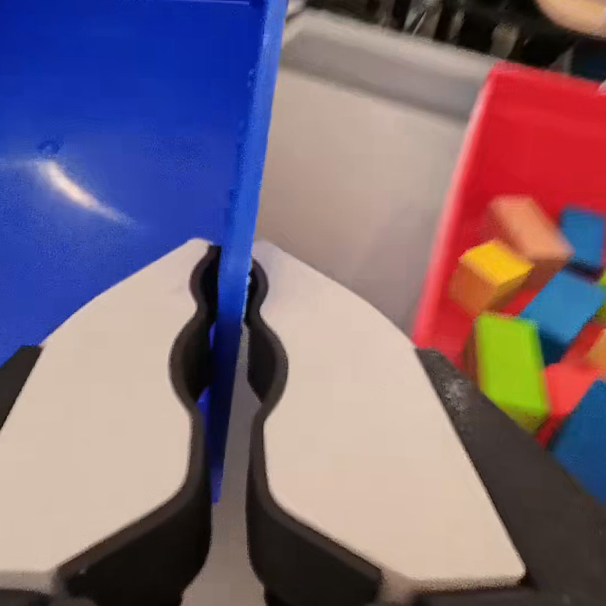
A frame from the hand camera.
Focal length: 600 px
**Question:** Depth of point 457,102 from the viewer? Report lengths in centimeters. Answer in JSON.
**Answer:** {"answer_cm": 61.4}

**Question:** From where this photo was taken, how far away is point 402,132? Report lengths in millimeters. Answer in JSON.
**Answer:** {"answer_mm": 551}

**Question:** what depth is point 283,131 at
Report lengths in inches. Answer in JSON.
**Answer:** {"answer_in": 20.6}

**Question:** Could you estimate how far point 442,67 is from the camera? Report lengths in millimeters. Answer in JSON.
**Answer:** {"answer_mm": 677}

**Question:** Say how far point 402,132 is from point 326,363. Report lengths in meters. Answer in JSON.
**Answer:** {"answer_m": 0.493}

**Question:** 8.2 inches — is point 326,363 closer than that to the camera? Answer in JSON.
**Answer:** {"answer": true}

